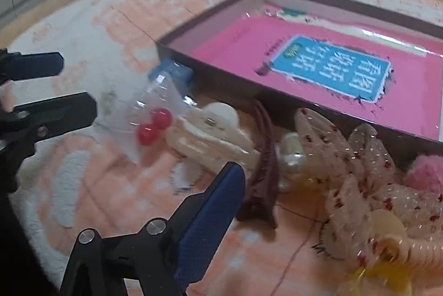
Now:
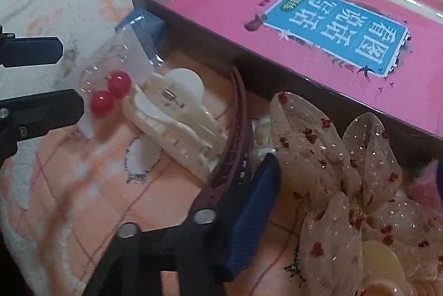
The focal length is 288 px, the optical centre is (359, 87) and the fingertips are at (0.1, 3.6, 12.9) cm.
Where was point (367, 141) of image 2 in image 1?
[365, 143]
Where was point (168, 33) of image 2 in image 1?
[196, 79]
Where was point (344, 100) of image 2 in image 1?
[346, 116]
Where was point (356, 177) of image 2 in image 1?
[361, 168]
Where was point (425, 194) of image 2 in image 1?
[416, 179]
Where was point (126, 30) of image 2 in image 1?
[164, 76]
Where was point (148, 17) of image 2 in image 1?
[178, 66]
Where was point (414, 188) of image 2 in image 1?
[407, 178]
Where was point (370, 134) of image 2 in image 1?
[367, 138]
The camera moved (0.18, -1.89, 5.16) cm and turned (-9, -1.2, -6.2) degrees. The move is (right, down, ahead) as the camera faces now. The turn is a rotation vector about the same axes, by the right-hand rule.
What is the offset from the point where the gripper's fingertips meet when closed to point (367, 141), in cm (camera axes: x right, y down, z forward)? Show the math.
Same point in image 1: (365, 143)
Lens distortion: small
With the camera's turn undone = (365, 143) rotated by (9, 1.2, 6.2) degrees = (367, 98)
Shift in y = 98 - 141 = -43 px
Pixels from centre = 98 - 87 = 11 px
Depth = (focal length · move down - pixels from centre · move ahead) / shift = (288 · (-1.89) - 11 · 5.16) / (-43) = (-544.32 - 56.76) / (-43) = -601.08 / (-43) = 14.0 cm
Right of the camera = (x - centre x) · depth / focal length = (367 - 359) · 14.0 / 288 = 0.4 cm
Down from the camera = (y - centre y) · depth / focal length = (141 - 87) · 14.0 / 288 = 2.6 cm
From the fingertips = (right, down, depth) - fingertips = (0.4, 2.6, 14.0) - (0.1, 3.6, 12.9) = (0.3, -1.0, 1.1) cm
Between the fingers? maybe
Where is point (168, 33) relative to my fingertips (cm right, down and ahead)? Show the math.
Same point in image 1: (196, 79)
Lens distortion: too large to triangulate
Depth by eye ≈ 17.4 cm
Right of the camera ≈ -14.0 cm
Down from the camera ≈ -4.0 cm
From the fingertips = (right, down, depth) - fingertips = (-14.0, -4.0, 17.4) - (0.1, 3.6, 12.9) = (-14.1, -7.6, 4.5) cm
Between the fingers? no
